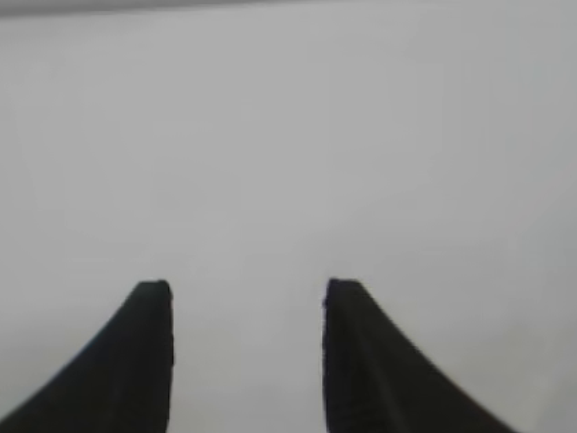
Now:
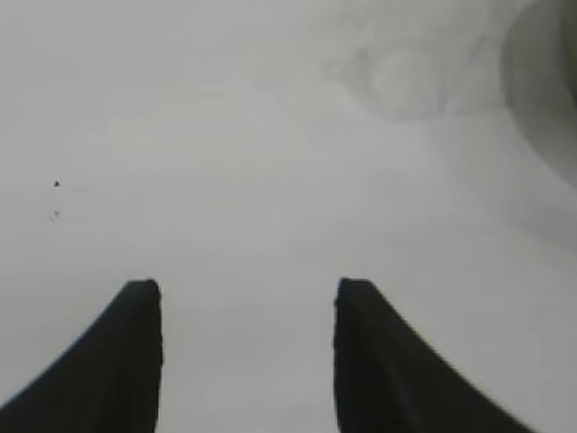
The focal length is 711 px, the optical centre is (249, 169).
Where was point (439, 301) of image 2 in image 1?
out of view
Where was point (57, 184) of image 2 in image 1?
out of view
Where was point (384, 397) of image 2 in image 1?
on the gripper
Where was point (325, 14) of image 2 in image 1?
hidden
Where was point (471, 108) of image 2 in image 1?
out of view
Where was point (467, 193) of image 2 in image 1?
out of view
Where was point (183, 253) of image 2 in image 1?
out of view
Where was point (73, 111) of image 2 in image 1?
out of view
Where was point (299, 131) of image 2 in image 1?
out of view
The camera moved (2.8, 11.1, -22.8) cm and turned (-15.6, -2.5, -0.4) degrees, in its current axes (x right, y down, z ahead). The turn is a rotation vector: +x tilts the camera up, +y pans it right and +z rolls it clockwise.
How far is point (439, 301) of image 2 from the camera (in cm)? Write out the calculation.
Match in image 1: out of view, so can't triangulate
Estimated depth ~ 36.7 cm
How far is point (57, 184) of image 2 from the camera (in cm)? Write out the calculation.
Match in image 1: out of view, so can't triangulate
Estimated depth ~ 40.5 cm
